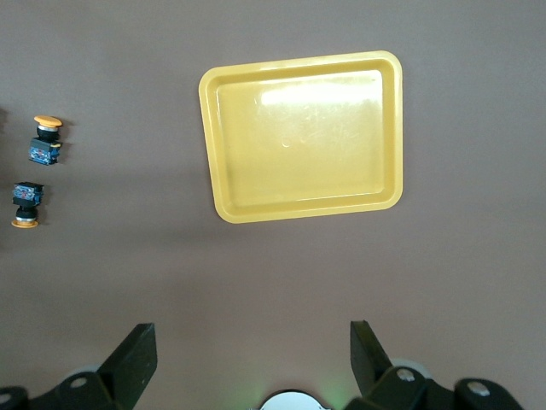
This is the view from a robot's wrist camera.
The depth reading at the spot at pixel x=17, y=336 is 676 millimeters.
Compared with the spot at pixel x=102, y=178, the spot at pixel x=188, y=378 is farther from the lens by 99 millimeters.
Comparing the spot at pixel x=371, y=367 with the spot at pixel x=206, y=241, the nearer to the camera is the spot at pixel x=371, y=367.
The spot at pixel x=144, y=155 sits 590 millimeters from the camera.
